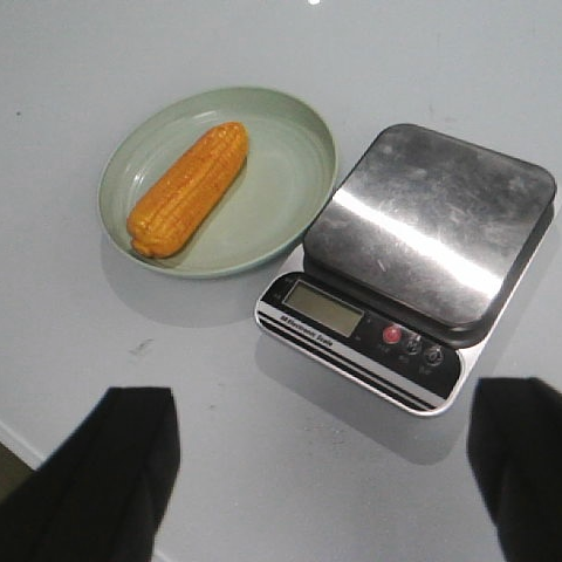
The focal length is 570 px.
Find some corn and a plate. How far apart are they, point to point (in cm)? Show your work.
Corn: at (169, 213), depth: about 42.7 cm
Plate: at (281, 190), depth: about 47.1 cm
Offset in the image plane: about 8.4 cm
Depth offset = 47.1 - 42.7 = 4.4 cm
Total distance = sqrt(offset in the image plane^2 + depth offset^2) = sqrt(8.4^2 + 4.4^2) = 9.5 cm
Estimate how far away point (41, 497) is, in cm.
8.0
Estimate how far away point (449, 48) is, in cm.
54.5
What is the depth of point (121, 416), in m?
0.10
